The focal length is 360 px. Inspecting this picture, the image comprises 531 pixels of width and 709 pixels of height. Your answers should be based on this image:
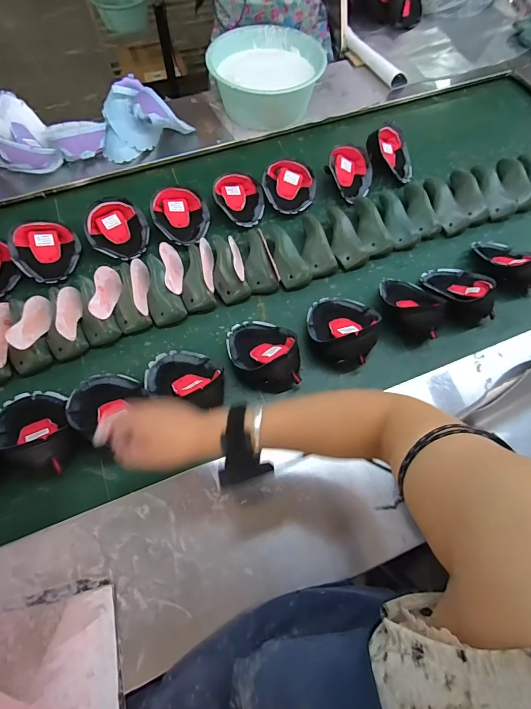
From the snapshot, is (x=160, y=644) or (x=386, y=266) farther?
(x=386, y=266)

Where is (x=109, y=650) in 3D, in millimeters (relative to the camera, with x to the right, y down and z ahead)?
(-210, 397, 485)

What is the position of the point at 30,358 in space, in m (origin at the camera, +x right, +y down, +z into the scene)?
(-0.443, 0.007, 0.681)

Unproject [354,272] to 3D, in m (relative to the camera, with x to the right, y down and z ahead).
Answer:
(0.207, -0.191, 0.840)

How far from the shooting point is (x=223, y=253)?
79.0 cm

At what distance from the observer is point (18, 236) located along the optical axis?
0.789 m

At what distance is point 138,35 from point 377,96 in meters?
1.781

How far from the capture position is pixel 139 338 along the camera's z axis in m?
0.744

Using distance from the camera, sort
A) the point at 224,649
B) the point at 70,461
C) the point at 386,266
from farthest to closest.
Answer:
the point at 386,266 > the point at 70,461 > the point at 224,649

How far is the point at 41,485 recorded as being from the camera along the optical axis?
60.0 cm

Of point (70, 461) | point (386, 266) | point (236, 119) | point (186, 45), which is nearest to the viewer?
point (70, 461)

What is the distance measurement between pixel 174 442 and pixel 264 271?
0.456 metres

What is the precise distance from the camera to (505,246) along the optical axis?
0.891m

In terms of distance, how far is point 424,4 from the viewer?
1.339 meters

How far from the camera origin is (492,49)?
4.182 ft

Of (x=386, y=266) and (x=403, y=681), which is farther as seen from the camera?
(x=386, y=266)

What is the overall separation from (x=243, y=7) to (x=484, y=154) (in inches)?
32.04

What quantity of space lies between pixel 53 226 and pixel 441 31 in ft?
5.014

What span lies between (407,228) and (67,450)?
854mm

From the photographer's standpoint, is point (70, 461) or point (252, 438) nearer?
point (252, 438)

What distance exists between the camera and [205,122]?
1046mm

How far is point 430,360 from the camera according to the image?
0.754m

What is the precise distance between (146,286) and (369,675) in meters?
0.722
